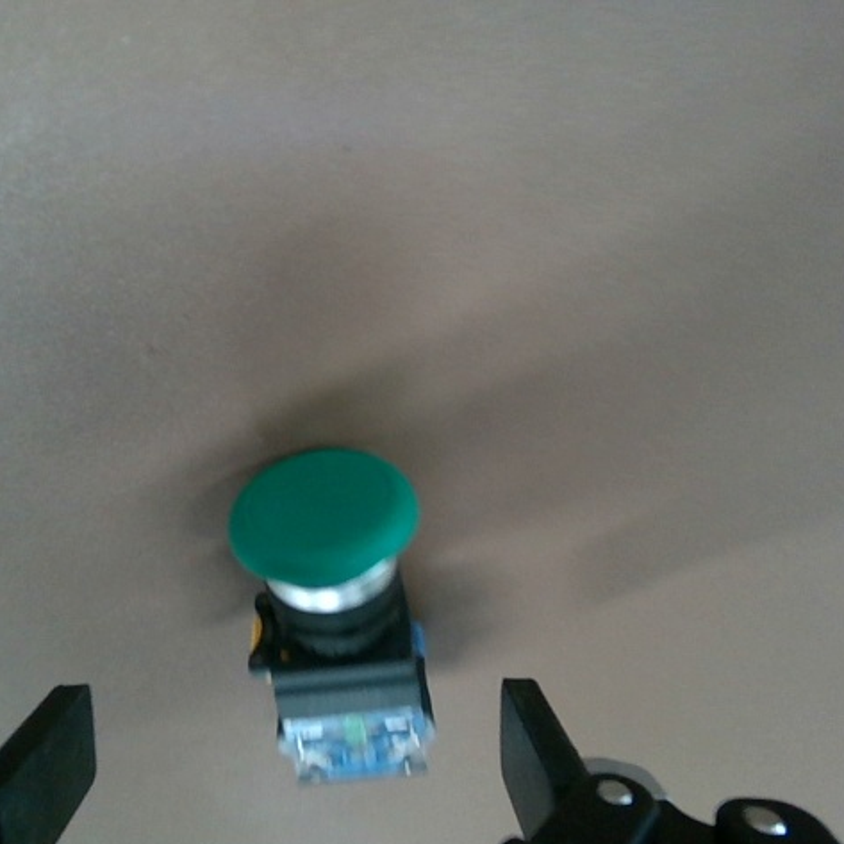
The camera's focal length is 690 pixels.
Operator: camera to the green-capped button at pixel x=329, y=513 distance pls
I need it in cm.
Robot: 13.7 centimetres
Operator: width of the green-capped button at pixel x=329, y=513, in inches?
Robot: 1.5 inches
